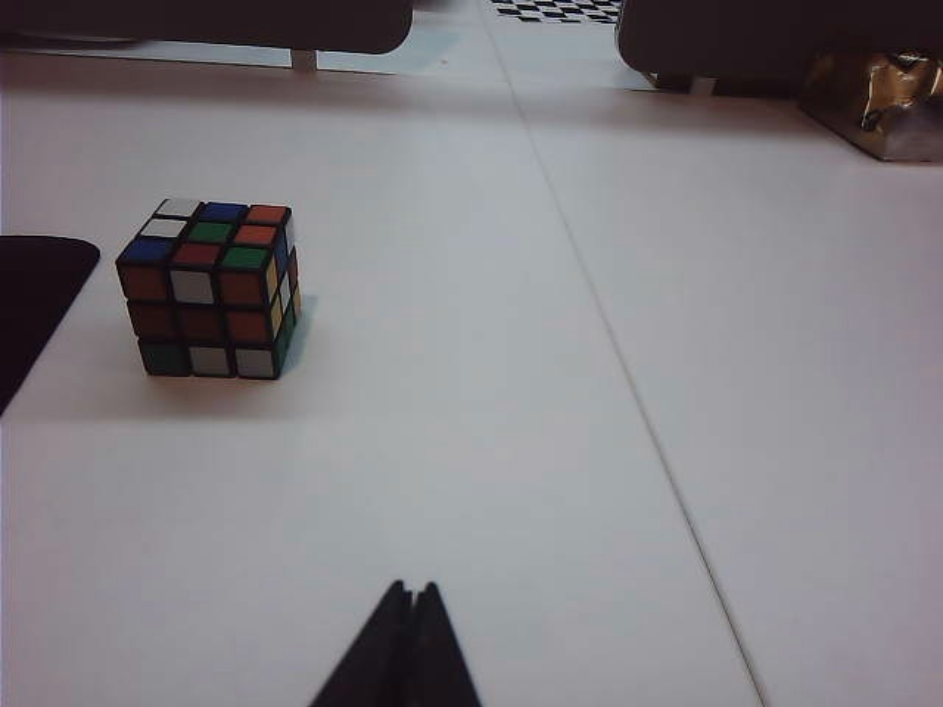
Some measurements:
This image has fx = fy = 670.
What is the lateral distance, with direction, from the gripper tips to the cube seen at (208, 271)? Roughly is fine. Left 10 centimetres
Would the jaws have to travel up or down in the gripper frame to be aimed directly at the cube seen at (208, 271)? Down
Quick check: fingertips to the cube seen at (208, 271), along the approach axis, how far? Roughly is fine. Roughly 18 centimetres
